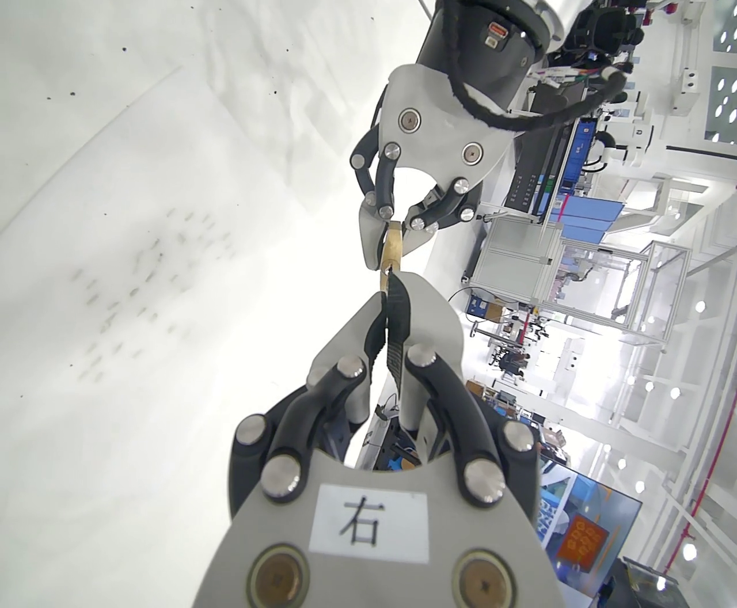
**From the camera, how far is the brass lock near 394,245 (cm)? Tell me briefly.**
The range from the camera to the brass lock near 394,245 is 17.1 cm.

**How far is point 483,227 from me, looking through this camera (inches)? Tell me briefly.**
The estimated depth of point 483,227 from the camera is 138.2 in.

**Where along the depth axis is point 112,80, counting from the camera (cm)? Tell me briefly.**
Measured from the camera, point 112,80 is 14.6 cm away.

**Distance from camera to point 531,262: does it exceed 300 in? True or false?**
false

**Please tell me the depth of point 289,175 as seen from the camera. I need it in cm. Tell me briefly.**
The range from the camera to point 289,175 is 26.3 cm.

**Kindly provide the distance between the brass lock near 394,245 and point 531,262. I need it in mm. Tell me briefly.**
The actual distance between the brass lock near 394,245 and point 531,262 is close to 3338 mm.

